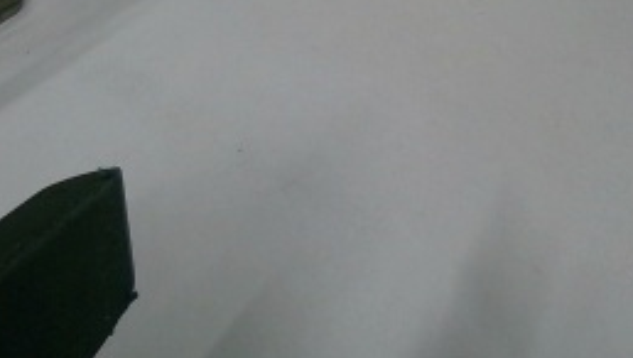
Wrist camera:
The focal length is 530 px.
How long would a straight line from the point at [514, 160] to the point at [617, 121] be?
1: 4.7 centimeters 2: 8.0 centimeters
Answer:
1
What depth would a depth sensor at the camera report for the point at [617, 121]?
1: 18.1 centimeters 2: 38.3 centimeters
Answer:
1
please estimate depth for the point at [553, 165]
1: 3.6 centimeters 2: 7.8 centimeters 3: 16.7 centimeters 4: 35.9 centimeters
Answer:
3
